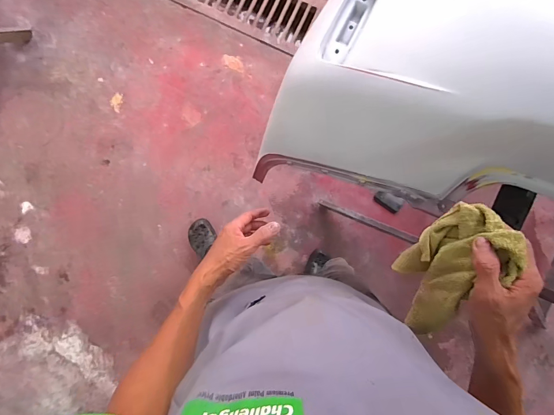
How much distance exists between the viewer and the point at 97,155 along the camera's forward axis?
1.476 metres

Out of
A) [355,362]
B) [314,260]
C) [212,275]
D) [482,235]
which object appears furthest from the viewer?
[314,260]

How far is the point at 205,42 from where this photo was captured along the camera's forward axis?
149.5 centimetres

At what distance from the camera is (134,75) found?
149.5cm

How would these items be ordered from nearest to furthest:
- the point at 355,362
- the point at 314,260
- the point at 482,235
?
the point at 355,362
the point at 482,235
the point at 314,260

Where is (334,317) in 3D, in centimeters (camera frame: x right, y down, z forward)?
(6.8, 12.9, 37.3)

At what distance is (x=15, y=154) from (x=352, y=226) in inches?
58.46

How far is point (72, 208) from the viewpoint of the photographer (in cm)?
146.9

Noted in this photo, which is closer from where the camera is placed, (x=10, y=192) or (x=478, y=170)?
(x=478, y=170)

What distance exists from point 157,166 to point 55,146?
16.73 inches

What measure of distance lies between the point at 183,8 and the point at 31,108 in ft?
2.600

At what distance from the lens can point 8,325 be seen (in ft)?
4.741

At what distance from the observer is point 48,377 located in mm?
1439

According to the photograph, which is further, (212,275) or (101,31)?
(101,31)

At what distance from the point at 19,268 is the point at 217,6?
57.54 inches

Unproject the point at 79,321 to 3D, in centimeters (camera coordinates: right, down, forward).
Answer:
(-82.9, 48.5, 144.8)

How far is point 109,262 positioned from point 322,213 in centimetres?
95.1

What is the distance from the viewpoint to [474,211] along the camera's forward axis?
0.364 metres

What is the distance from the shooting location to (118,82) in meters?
1.498

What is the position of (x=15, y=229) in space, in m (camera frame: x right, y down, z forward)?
(-1.095, 0.091, 1.468)

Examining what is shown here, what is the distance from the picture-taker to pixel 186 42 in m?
1.495

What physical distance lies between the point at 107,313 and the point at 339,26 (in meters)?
1.440

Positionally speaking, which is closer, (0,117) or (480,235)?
(480,235)
